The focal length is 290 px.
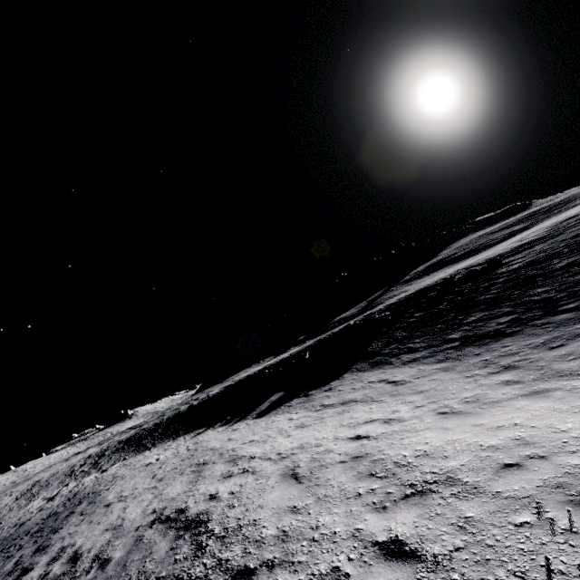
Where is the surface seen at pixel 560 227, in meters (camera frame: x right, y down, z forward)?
(19.88, -4.56, 21.31)

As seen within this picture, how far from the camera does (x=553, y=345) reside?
819 centimetres

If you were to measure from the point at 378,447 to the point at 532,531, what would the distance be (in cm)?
369

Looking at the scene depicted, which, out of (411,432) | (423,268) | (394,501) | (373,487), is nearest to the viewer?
(394,501)

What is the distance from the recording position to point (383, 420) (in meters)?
8.09

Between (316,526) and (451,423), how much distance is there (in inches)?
143

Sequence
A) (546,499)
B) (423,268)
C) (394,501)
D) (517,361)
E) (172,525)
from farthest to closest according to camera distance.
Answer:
1. (423,268)
2. (517,361)
3. (172,525)
4. (394,501)
5. (546,499)

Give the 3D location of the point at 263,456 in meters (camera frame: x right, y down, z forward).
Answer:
(-0.85, 5.29, 9.23)

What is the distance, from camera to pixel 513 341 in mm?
9867

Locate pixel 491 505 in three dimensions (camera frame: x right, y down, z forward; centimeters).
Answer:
(251, 268, 361)

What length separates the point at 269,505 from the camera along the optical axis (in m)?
6.01

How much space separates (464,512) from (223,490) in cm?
635

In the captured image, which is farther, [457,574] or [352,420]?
[352,420]

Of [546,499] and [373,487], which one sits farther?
[373,487]

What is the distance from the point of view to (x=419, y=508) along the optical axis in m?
4.08

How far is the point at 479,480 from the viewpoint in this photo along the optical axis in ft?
13.5

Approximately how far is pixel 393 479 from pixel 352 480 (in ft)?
2.97

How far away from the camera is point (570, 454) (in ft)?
12.8

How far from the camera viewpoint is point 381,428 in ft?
25.0

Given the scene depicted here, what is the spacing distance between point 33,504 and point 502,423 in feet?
92.6

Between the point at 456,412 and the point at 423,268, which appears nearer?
the point at 456,412

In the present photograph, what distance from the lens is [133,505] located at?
32.8 feet

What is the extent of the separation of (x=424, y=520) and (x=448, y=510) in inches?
13.3
